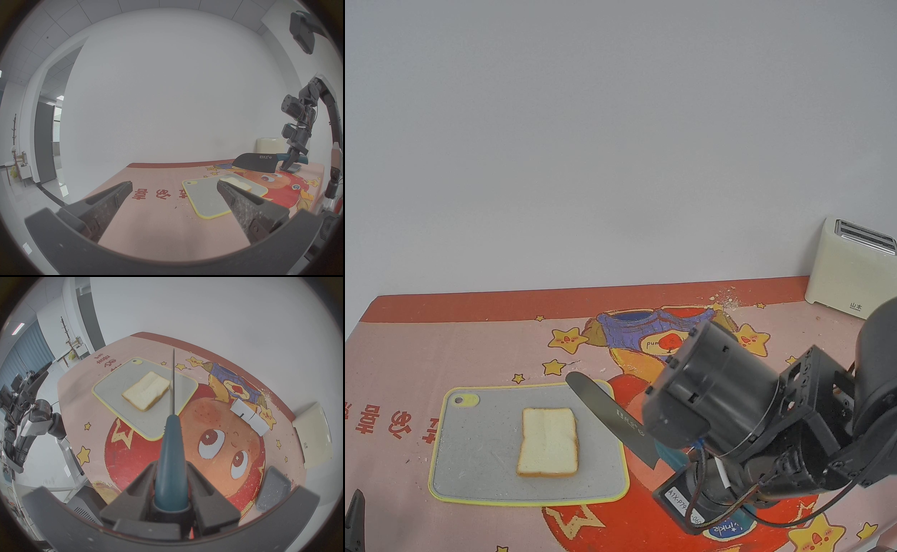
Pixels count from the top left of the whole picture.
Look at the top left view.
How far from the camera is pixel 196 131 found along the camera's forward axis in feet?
2.10

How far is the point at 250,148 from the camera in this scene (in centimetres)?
66.0

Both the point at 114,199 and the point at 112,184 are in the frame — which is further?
the point at 112,184

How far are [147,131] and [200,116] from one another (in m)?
0.39

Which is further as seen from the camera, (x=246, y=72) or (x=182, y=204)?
(x=246, y=72)

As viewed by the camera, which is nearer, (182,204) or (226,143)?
(182,204)

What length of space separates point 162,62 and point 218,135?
2.343ft

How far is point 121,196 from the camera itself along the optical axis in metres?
0.07

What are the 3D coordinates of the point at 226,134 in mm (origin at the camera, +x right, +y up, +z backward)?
(409, 22, -652)

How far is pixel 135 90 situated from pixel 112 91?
18.3cm

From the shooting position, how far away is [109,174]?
0.60 meters

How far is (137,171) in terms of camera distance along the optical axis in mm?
458

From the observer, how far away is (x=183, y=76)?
62.9 cm

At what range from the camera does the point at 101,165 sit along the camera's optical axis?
0.60 metres

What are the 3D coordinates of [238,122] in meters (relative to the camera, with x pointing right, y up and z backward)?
(0.540, 0.119, -0.659)

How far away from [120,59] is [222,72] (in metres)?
0.89

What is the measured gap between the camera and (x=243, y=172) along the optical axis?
37.8 centimetres
